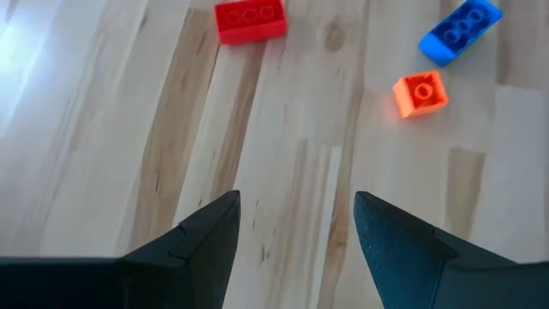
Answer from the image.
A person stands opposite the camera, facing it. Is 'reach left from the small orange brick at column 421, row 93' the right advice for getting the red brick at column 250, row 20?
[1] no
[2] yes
1

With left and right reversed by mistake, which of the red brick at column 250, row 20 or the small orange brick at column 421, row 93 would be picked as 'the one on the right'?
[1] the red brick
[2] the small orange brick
1

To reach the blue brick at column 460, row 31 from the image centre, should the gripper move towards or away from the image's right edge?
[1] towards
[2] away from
1

